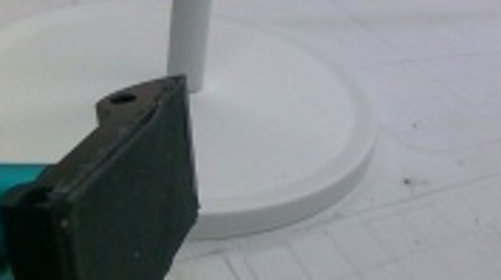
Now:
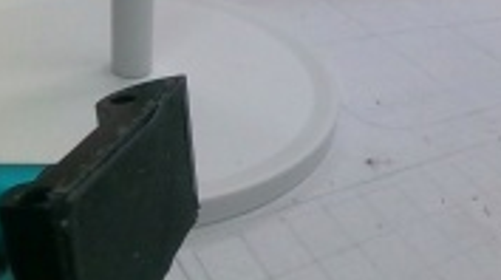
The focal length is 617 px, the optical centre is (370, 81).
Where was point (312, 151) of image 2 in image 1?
[354, 168]
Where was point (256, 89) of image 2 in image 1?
[300, 107]
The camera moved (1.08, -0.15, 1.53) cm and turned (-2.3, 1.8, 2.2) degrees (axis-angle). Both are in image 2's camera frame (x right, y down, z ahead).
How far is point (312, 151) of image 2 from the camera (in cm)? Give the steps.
In image 1: (354, 168)
Lens distortion: small
Without the rotation = (354, 168) rotated by (2.3, -1.8, -2.2) degrees = (338, 144)
Disparity in x = 338 − 312 = 26 px
Pixels from centre = 338 − 370 = -32 px
Depth = (focal length × move right − pixels from centre × move ahead) / disparity = (617 × 1.08 − (-32) × 1.53) / 26 = (666.36 − (-48.96)) / 26 = 715.32 / 26 = 27.5 cm
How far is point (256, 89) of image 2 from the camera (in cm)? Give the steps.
In image 1: (300, 107)
Lens distortion: small
Without the rotation = (300, 107) rotated by (2.3, -1.8, -2.2) degrees = (281, 85)
Disparity in x = 281 − 256 = 25 px
Pixels from centre = 281 − 370 = -89 px
Depth = (focal length × move right − pixels from centre × move ahead) / disparity = (617 × 1.08 − (-89) × 1.53) / 25 = (666.36 − (-136.17)) / 25 = 802.53 / 25 = 32.1 cm
